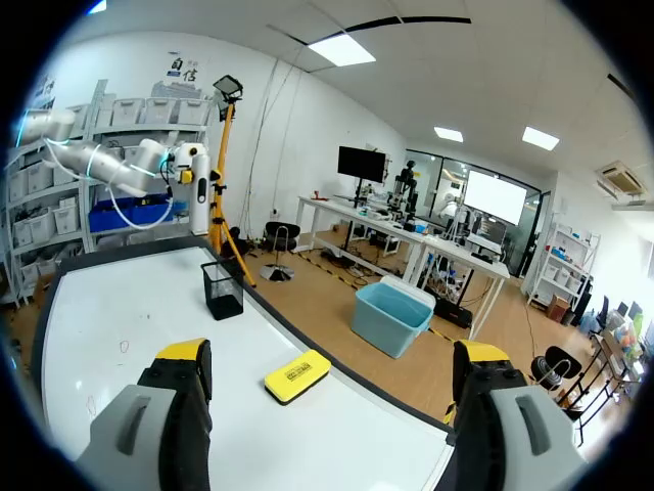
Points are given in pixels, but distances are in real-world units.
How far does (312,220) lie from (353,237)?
90.2 centimetres

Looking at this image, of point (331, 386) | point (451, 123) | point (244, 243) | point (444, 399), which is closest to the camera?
point (331, 386)

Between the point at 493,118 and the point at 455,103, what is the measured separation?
0.648m

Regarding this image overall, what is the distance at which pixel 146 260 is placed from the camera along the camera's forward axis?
1.627ft

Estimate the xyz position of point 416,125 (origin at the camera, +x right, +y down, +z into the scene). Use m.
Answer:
(1.837, -2.735, 3.883)

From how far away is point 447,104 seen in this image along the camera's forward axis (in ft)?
7.985

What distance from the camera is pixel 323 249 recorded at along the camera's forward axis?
10.382 feet

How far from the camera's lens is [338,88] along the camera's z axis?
2.946 metres

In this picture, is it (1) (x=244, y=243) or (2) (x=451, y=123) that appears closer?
(1) (x=244, y=243)

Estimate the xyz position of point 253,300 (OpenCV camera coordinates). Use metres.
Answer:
(-0.187, 0.118, 0.481)

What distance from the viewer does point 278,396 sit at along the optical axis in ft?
0.807

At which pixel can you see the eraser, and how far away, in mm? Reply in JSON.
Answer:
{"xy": [297, 375], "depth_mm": 283}

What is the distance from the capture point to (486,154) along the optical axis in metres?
3.794

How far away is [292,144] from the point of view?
280.2 centimetres

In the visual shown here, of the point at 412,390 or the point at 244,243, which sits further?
the point at 244,243

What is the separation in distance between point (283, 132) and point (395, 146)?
3.436 metres

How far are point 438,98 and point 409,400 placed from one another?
143.27 inches

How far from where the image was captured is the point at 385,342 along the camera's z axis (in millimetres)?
1393
